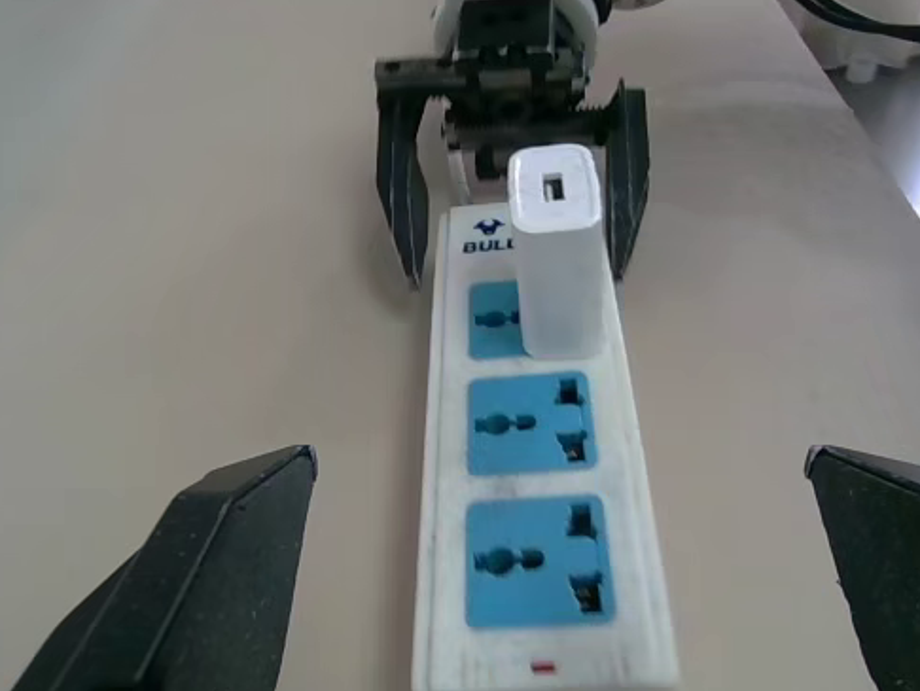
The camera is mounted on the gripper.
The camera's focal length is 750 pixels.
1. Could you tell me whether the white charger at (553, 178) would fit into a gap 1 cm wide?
No.
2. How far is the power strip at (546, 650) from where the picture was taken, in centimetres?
Somewhere near 16.4 cm.
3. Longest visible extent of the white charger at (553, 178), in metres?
0.057 m end to end.
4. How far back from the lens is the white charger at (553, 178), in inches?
Approximately 7.8 in.
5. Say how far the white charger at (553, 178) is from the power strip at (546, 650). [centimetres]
Best guess: 12.0 cm.
